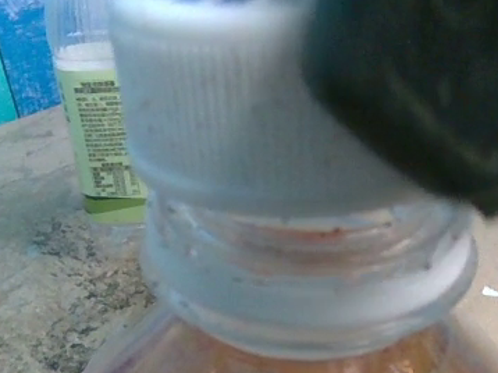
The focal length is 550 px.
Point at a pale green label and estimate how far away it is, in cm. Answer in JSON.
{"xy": [91, 95], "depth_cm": 27.3}
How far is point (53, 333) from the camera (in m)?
0.282
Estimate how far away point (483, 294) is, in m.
0.318
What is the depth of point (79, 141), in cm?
28.9
